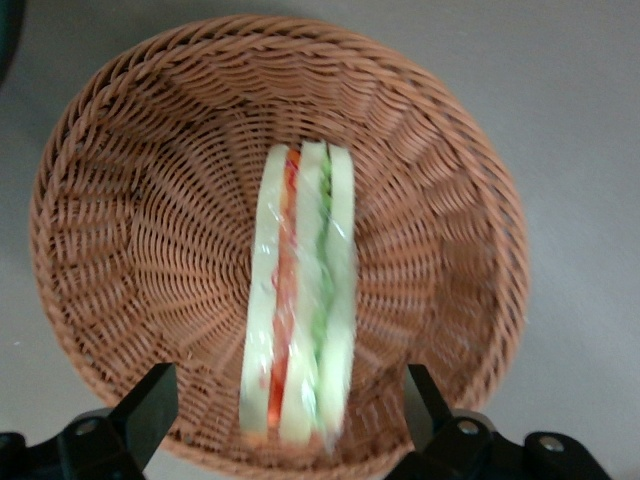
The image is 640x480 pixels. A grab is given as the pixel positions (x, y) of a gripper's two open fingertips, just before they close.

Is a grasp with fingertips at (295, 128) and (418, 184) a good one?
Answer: No

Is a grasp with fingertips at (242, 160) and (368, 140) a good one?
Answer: No

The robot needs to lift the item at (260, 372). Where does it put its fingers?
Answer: [[224, 311], [377, 360]]

